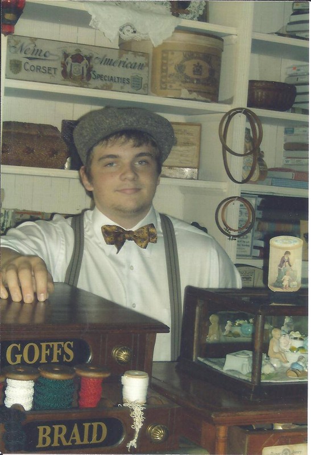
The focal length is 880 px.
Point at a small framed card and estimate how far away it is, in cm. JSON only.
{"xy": [185, 148], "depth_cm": 245.3}
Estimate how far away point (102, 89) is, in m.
2.28
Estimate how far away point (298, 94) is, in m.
2.59
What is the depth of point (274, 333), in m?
1.48
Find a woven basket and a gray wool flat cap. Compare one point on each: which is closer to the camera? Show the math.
Woven basket: at (270, 95), depth ≈ 251.3 cm
Gray wool flat cap: at (121, 123), depth ≈ 199.4 cm
Depths: 199.4 < 251.3
Answer: gray wool flat cap
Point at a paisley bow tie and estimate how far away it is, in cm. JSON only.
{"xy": [124, 235], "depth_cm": 198.8}
